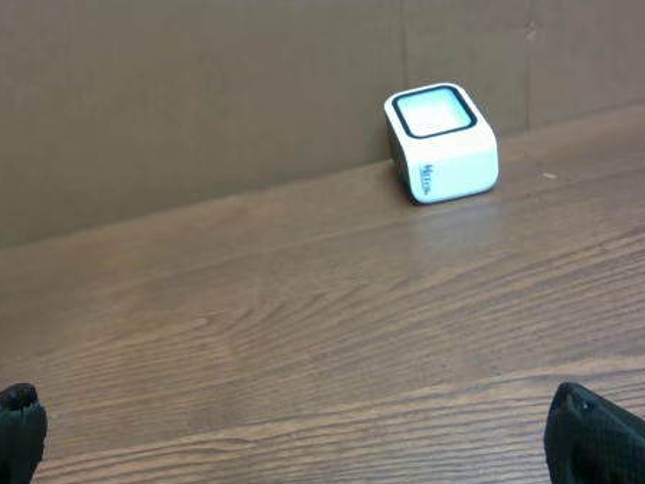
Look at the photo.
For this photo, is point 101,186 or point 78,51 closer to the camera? Point 78,51
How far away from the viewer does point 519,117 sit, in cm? 62.2 cm
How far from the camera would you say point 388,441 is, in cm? 27.3 cm
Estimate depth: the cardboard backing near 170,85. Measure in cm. 56.6 cm
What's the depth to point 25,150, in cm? 59.4 cm
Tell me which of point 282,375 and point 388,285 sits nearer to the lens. Point 282,375
